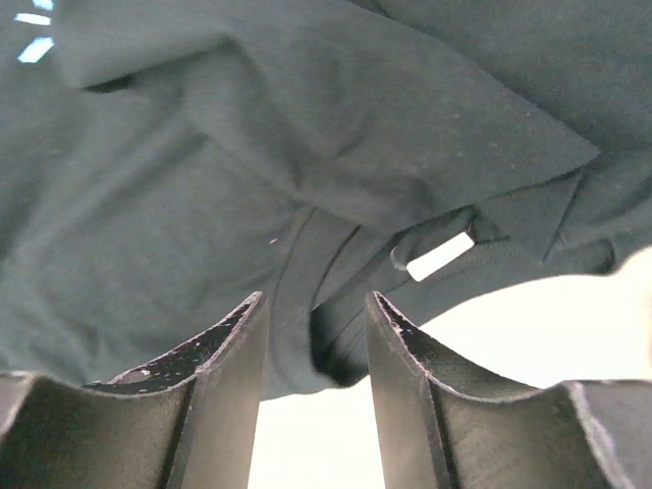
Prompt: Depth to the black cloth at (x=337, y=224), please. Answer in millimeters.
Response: 198 millimeters

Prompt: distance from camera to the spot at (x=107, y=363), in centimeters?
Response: 26.9 centimeters

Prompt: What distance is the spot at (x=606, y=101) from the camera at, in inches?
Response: 6.0 inches

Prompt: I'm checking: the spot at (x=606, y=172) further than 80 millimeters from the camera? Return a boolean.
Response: True

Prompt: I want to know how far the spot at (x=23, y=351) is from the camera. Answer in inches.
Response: 11.2 inches

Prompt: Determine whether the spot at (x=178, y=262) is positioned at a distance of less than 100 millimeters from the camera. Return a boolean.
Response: False

